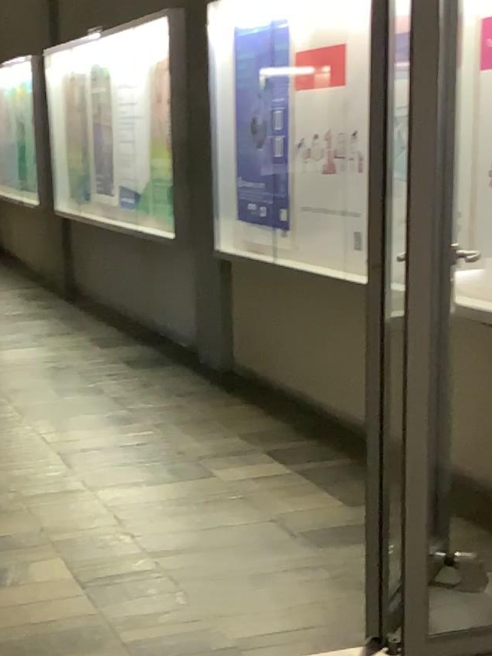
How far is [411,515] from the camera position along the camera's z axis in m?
3.40

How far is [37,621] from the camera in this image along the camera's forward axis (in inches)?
149

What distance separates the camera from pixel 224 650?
140 inches

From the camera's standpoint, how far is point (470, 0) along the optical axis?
12.1ft

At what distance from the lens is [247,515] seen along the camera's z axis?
4788 millimetres

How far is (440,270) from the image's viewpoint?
3271 mm
